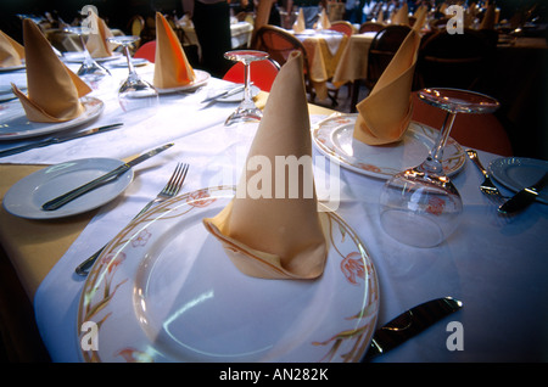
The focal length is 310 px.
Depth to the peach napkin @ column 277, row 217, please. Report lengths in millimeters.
approx. 262 mm

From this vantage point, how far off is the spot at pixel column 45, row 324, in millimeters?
approx. 233 mm

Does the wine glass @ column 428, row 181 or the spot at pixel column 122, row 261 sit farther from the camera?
the wine glass @ column 428, row 181

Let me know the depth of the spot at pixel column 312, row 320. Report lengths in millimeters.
approx. 224 mm

